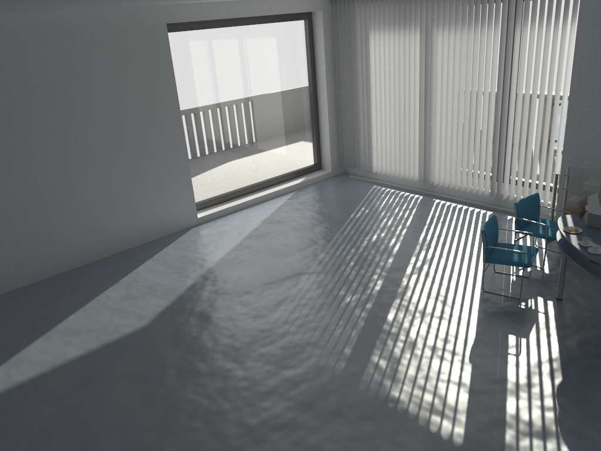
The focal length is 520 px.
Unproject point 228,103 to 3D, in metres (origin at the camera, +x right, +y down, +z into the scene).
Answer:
(-1.18, -1.98, 8.46)

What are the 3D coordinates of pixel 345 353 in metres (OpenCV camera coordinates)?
(0.42, 1.19, 4.83)

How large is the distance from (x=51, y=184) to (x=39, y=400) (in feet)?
9.90

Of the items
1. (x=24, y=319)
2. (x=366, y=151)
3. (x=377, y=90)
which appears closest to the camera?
(x=24, y=319)

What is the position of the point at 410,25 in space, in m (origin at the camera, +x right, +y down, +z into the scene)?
(1.69, -3.07, 8.00)

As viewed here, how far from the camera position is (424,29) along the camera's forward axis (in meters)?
7.93

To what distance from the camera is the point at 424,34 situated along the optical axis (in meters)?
7.97

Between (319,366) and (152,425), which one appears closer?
(152,425)

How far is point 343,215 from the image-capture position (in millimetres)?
8080

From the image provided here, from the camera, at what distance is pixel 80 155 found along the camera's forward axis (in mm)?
6754

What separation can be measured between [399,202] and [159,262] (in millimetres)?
3889

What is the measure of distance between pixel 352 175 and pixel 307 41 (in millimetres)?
2582

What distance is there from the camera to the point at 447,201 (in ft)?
27.2

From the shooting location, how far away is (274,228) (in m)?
7.81

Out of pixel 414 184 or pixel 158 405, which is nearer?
pixel 158 405

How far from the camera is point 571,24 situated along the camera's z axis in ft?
20.7

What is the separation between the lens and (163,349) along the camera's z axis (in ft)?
16.8

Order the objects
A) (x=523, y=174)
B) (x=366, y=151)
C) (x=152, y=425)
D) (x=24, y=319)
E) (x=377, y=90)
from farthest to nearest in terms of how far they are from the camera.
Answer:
(x=366, y=151)
(x=377, y=90)
(x=523, y=174)
(x=24, y=319)
(x=152, y=425)

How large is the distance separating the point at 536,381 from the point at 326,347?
1826 mm

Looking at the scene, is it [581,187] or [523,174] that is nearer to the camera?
[581,187]

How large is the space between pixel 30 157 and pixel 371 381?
485 cm

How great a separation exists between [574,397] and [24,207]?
625 cm

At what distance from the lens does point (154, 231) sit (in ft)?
25.3
